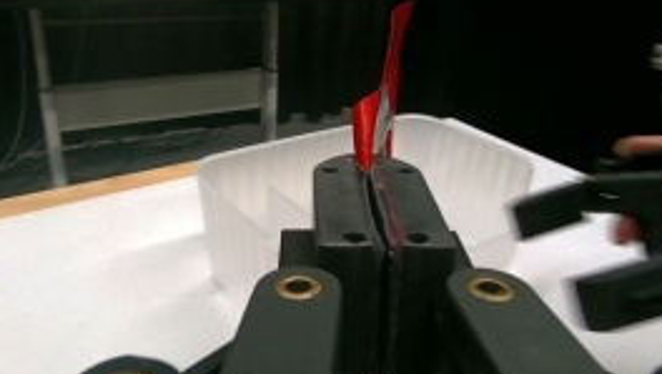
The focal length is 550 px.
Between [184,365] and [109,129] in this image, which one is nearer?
[184,365]

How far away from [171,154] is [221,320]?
1806 millimetres

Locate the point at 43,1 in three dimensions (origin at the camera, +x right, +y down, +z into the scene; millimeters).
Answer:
(-556, -359, 1016)

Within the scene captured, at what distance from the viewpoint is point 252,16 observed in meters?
1.897

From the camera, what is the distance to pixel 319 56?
2.284 metres

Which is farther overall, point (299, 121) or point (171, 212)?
point (299, 121)

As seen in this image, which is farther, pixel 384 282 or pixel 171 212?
pixel 171 212

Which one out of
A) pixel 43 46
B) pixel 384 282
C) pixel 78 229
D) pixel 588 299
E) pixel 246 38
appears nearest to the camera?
pixel 384 282

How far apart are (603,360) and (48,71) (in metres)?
1.611

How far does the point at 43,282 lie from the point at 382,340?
0.377 m

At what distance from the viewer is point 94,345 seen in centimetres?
34.3

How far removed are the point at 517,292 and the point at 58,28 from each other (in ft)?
5.767

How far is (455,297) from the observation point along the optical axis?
0.072 metres

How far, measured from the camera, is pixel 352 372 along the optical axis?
0.274 feet

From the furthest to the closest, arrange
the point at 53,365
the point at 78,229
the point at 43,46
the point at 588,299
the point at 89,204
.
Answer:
1. the point at 43,46
2. the point at 89,204
3. the point at 78,229
4. the point at 53,365
5. the point at 588,299

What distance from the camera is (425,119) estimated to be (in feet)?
1.620

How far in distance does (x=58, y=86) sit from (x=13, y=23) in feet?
0.826

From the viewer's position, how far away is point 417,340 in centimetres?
8.3

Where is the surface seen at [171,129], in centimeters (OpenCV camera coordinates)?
(-65.3, -23.7, 220.0)

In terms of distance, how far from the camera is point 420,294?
0.082 meters

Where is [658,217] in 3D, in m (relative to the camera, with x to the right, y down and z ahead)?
(0.158, 0.014, 0.269)

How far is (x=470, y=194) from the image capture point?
0.468 metres

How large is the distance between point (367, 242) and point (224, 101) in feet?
6.332
